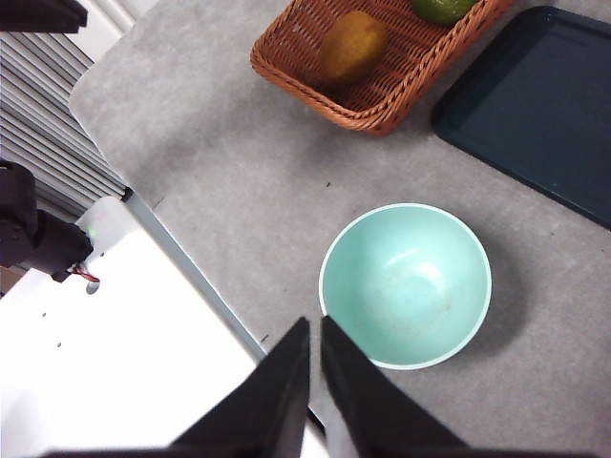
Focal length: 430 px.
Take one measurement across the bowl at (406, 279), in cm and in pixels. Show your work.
Real span ≈ 12.5 cm
Edges: (349, 223), (468, 342)
Span in pixels = √((468 − 349)² + (342 − 223)²) = 168 px
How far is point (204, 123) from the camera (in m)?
0.535
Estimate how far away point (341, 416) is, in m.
0.085
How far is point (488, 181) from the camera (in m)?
0.368
